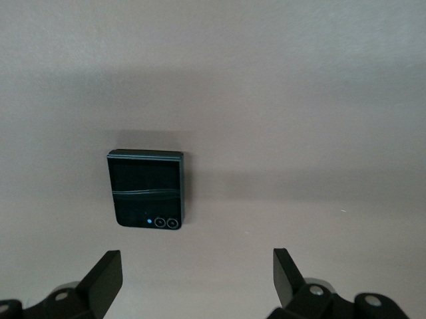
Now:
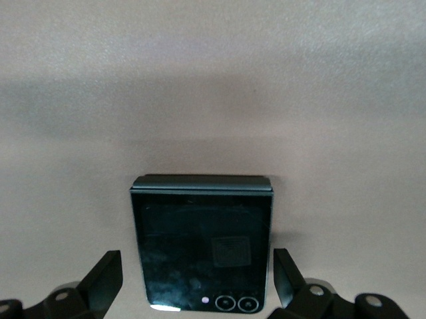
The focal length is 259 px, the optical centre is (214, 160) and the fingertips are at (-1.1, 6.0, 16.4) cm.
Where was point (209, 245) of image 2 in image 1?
[149, 188]
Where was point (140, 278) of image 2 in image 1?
[112, 207]
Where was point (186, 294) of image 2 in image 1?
[138, 217]
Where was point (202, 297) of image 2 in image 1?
[147, 219]
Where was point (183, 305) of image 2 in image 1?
[137, 224]
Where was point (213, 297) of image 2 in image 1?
[153, 219]
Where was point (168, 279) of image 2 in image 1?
[128, 208]
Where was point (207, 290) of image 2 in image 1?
[150, 214]
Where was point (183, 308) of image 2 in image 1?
[137, 226]
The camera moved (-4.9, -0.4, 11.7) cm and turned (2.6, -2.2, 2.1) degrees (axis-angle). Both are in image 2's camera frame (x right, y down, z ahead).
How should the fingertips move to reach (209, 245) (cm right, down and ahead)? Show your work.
Same point in image 1: (149, 188)
Lens distortion: small
With the camera's turn undone = (149, 188) rotated by (-2.6, 2.2, -2.1) degrees = (160, 202)
Shift in x = 160 - 209 = -49 px
Pixels from centre = 160 - 214 = -54 px
Depth = (focal length × move right - pixels from centre × move ahead) / shift = (259 × (-4.9) - (-54) × 11.7) / (-49) = (-1269.1 - (-631.8)) / (-49) = -637.3 / (-49) = 13.0 cm
Right of the camera = (x - centre x) × depth / focal length = (209 - 214) × 13.0 / 259 = -0.3 cm
Down from the camera = (y - centre y) × depth / focal length = (245 - 160) × 13.0 / 259 = 4.3 cm
Offset = (right, down, depth) - fingertips = (-0.3, 4.3, 13.0) - (-1.1, 6.0, 16.4) = (0.8, -1.7, -3.4) cm
Would closing now pinch that exact spot? no
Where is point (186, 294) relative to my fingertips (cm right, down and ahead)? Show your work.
Same point in image 1: (138, 217)
Lens distortion: small
With the camera's turn undone = (138, 217) rotated by (-2.6, 2.2, -2.1) degrees = (150, 231)
Shift in y = 231 - 294 = -63 px
Pixels from centre = 231 - 160 = 71 px
Depth = (focal length × move down - pixels from centre × move ahead) / shift = (259 × (-0.4) - 71 × 11.7) / (-63) = (-103.6 - 830.7) / (-63) = -934.3 / (-63) = 14.8 cm
Right of the camera = (x - centre x) × depth / focal length = (186 - 214) × 14.8 / 259 = -1.6 cm
Down from the camera = (y - centre y) × depth / focal length = (294 - 160) × 14.8 / 259 = 7.7 cm
Offset = (right, down, depth) - fingertips = (-1.6, 7.7, 14.8) - (-1.1, 6.0, 16.4) = (-0.5, 1.7, -1.6) cm
Would closing now pinch that exact spot? maybe
